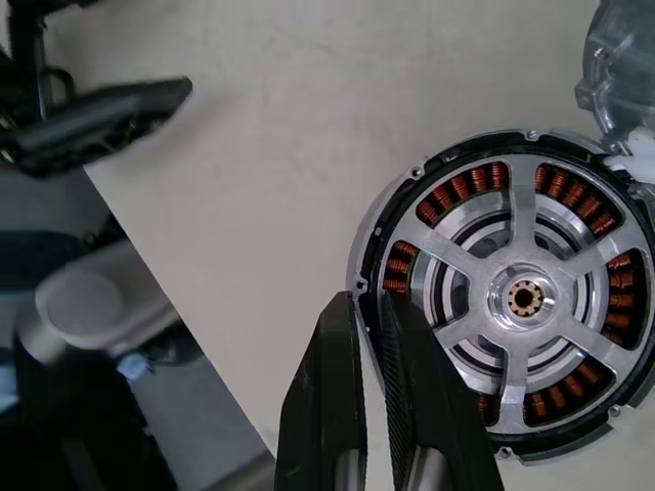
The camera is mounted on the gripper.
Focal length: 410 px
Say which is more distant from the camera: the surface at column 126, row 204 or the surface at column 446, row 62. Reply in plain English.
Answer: From the camera's viewpoint, the farther of the surface at column 126, row 204 and the surface at column 446, row 62 is the surface at column 126, row 204.
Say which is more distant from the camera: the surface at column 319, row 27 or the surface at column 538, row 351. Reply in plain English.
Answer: From the camera's viewpoint, the farther of the surface at column 319, row 27 and the surface at column 538, row 351 is the surface at column 319, row 27.
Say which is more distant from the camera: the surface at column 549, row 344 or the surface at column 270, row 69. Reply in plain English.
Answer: From the camera's viewpoint, the farther of the surface at column 549, row 344 and the surface at column 270, row 69 is the surface at column 270, row 69.
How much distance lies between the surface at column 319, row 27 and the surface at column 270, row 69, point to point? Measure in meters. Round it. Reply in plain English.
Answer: The direct distance between the surface at column 319, row 27 and the surface at column 270, row 69 works out to 0.03 meters.
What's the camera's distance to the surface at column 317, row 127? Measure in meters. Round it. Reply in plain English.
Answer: In this image, the depth of the surface at column 317, row 127 is roughly 0.18 meters.
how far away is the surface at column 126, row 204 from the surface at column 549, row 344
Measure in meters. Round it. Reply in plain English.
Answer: Between the surface at column 549, row 344 and the surface at column 126, row 204, the distance is 0.19 meters.
